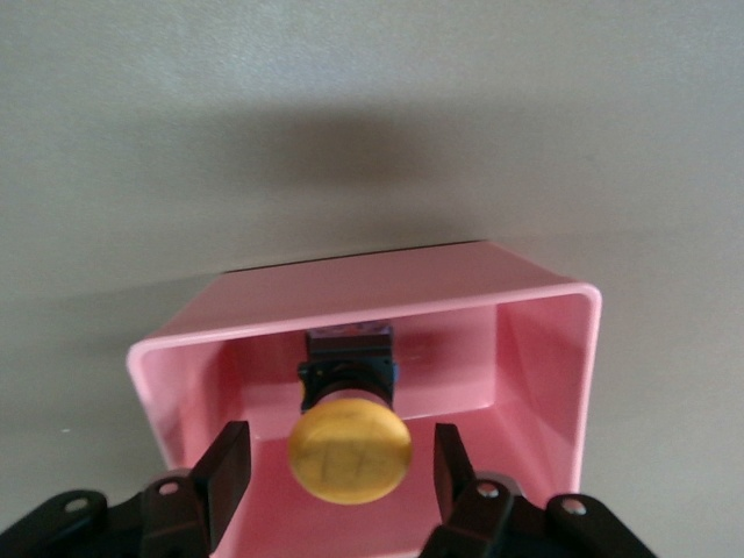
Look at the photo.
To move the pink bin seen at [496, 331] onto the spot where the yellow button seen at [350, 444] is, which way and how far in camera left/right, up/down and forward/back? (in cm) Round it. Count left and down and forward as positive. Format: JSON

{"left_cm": 7, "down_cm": 2, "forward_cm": -8}

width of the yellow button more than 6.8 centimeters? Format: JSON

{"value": false}

